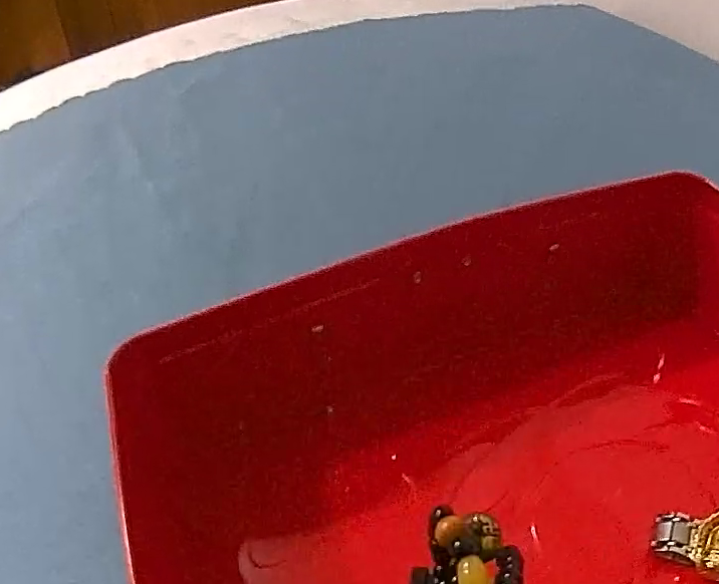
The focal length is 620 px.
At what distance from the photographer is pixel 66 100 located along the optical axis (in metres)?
0.703

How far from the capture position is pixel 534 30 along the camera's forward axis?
684 millimetres

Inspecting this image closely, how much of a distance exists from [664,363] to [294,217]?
22.3 centimetres

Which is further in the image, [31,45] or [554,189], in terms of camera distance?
[31,45]

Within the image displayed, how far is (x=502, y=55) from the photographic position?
0.600 metres

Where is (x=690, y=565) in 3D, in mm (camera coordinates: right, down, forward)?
(110, 89, 169)

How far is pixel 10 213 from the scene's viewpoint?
462mm

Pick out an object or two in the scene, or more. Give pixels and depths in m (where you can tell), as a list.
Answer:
- black-and-amber bead necklace [471,582]
- red square tray [384,306]: 0.227 m
- blue table [12,396]: 0.285 m

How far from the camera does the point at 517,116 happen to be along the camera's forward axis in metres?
0.460

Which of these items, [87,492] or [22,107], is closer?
[87,492]

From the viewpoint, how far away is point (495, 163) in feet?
1.307

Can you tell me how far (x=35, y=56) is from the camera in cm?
182.6

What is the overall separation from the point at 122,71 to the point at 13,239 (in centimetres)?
41.5

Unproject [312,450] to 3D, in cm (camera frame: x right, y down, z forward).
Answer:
(-1.9, 6.0, 23.2)

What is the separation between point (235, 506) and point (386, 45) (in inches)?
22.28

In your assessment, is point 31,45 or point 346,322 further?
point 31,45

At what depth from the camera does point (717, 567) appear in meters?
0.159

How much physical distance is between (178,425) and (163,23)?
7.777 ft
